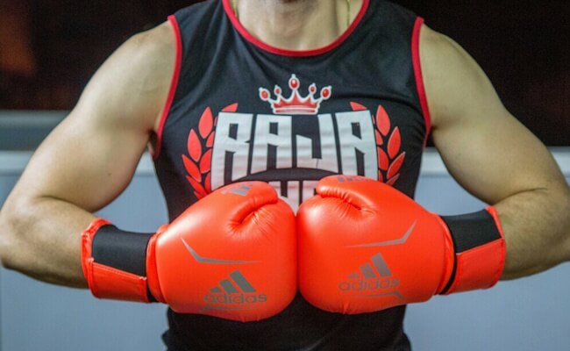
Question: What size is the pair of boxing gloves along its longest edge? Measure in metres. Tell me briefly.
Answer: About 0.5 metres.

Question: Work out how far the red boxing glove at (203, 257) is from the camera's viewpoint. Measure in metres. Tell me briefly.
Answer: The red boxing glove at (203, 257) sits about 1.7 metres away.

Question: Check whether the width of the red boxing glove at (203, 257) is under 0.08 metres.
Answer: no

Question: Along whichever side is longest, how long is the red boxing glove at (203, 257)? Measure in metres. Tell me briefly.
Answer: Roughly 0.3 metres.

